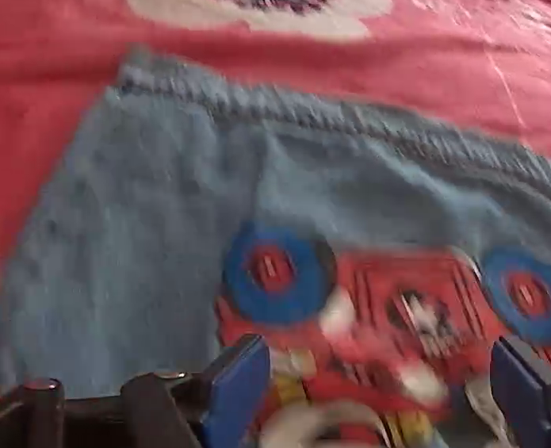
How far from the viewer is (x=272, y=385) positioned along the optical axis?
0.645 feet

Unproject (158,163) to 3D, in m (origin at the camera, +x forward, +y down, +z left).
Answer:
(0.250, -0.025, 0.051)

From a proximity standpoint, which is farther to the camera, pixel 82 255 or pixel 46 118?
pixel 46 118

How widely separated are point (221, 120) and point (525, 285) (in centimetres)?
16.5

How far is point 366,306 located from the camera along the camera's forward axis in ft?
0.76

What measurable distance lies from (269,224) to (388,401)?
0.279 feet

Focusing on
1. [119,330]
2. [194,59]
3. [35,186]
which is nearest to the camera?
[119,330]

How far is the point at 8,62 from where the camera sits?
10.78 inches

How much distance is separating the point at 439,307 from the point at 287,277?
0.216 feet

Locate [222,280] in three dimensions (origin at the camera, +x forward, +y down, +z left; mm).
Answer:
(218, 21, 20)

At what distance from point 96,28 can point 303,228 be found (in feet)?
0.58

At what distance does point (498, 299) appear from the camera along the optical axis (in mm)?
249

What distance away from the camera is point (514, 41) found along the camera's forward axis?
49.7cm

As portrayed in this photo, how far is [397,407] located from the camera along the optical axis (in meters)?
0.20

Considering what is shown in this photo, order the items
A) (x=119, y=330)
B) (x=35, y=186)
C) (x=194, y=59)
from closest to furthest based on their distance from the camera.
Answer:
(x=119, y=330), (x=35, y=186), (x=194, y=59)

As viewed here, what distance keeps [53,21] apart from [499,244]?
0.28 metres

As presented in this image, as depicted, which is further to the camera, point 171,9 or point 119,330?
point 171,9

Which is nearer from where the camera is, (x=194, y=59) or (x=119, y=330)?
(x=119, y=330)

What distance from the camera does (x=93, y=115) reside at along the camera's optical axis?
0.832 feet

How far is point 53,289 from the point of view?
195 millimetres

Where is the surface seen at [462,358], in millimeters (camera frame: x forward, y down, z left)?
(223, 54, -73)

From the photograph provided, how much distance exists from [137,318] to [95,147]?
8.3 centimetres

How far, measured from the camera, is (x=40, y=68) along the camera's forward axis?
279mm
